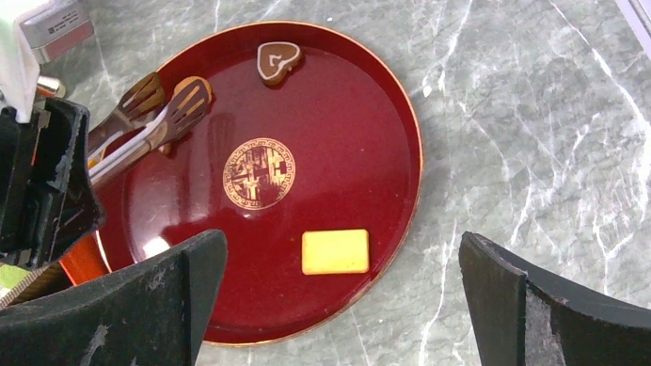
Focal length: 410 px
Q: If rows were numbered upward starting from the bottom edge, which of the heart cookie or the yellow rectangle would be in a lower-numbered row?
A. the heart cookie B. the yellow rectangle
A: B
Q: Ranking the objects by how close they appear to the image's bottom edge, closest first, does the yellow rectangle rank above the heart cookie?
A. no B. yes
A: B
